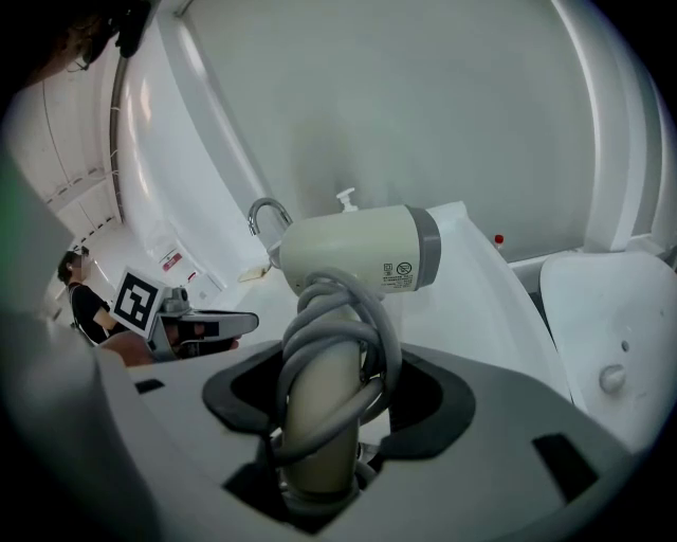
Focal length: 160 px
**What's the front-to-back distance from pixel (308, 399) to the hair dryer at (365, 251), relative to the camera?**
Approximately 4.0 centimeters

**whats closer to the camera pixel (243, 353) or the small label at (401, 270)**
Pixel (243, 353)

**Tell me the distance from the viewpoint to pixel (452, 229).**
Approximately 38.2 centimeters

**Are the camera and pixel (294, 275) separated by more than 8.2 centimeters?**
Yes

